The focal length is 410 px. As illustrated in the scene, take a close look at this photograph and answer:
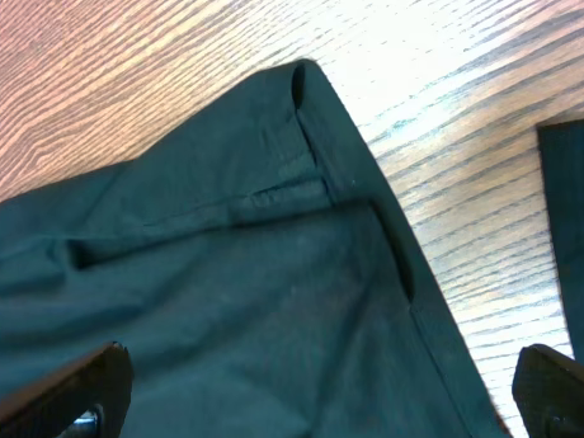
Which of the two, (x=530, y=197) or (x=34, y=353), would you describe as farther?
(x=34, y=353)

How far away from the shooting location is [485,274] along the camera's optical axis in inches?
8.48

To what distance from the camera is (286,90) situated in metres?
0.22

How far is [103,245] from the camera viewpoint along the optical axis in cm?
29.8

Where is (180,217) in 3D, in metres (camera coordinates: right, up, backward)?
(-0.070, 0.001, -0.269)

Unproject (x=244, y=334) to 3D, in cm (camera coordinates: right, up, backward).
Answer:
(-3.1, -7.6, -27.7)

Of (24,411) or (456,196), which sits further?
(456,196)

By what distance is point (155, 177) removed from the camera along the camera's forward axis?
0.859 ft

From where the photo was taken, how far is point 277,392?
0.28 metres

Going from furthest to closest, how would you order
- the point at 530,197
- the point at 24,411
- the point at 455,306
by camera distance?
the point at 455,306
the point at 530,197
the point at 24,411

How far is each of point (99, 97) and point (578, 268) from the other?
29.4 centimetres

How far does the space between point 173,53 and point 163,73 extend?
13mm

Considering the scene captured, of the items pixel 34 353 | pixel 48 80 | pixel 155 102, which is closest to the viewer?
pixel 155 102

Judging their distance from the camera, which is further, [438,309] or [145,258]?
[145,258]

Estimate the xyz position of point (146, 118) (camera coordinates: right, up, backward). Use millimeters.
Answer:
(-89, 62, -261)

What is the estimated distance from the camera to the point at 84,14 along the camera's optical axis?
25.5 centimetres

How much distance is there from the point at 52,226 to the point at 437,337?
10.60 inches

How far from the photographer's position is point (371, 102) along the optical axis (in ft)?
0.69

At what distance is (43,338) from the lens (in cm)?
34.6

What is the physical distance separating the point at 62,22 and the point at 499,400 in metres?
0.35

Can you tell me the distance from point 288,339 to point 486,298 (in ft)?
0.40

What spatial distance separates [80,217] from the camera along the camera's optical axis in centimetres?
29.1

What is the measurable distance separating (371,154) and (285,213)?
6.2 centimetres
